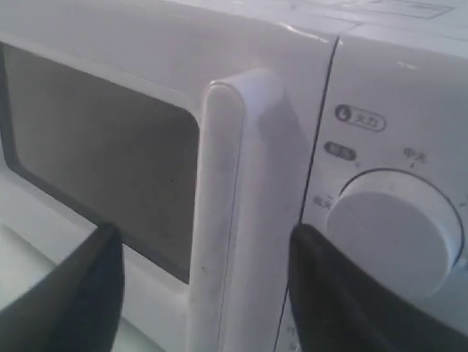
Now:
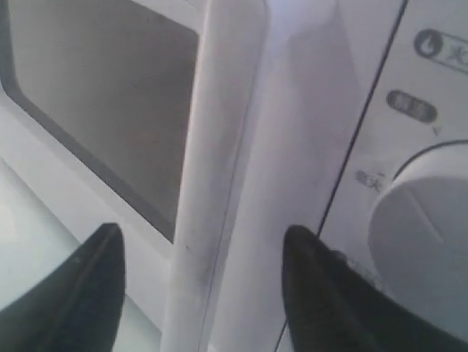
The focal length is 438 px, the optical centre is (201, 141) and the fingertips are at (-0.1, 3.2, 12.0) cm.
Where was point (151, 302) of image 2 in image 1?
[166, 336]
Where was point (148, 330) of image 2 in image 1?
out of view
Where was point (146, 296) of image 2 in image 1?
[162, 332]
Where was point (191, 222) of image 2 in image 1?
[204, 247]
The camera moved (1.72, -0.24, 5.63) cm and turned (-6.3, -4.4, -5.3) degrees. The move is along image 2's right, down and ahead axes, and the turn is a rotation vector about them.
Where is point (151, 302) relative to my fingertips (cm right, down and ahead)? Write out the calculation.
Same point in image 1: (166, 336)
Lens distortion: small
With the camera's turn undone = (166, 336) rotated by (6.3, 4.4, 5.3) degrees = (186, 278)
Parallax in x = 186 - 151 = 35 px
Pixels from centre = 186 - 201 = -15 px
Depth = (focal length * move right - pixels from centre * move ahead) / parallax = (438 * 1.72 - (-15) * 5.63) / 35 = (753.36 - (-84.45)) / 35 = 837.81 / 35 = 23.9 cm
Right of the camera = (x - centre x) * depth / focal length = (151 - 201) * 23.9 / 438 = -2.7 cm
Down from the camera = (y - centre y) * depth / focal length = (302 - 141) * 23.9 / 438 = 8.8 cm
Offset = (right, down, depth) - fingertips = (-2.7, 8.8, 23.9) - (-0.1, 3.2, 12.0) = (-2.6, 5.6, 11.9) cm
If I closed now, would that point be between the fingertips? no
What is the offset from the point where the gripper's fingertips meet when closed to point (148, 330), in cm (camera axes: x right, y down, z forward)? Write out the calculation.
Same point in image 1: out of view, so can't triangulate
Depth by eye ~ 24.9 cm
Right of the camera = (x - centre x) * depth / focal length = (148 - 201) * 24.9 / 438 = -3.0 cm
Down from the camera = (y - centre y) * depth / focal length = (330 - 141) * 24.9 / 438 = 10.7 cm
Offset = (right, down, depth) - fingertips = (-3.0, 10.7, 24.9) - (-0.1, 3.2, 12.0) = (-2.9, 7.5, 12.9) cm
If I closed now, would that point be between the fingertips? no
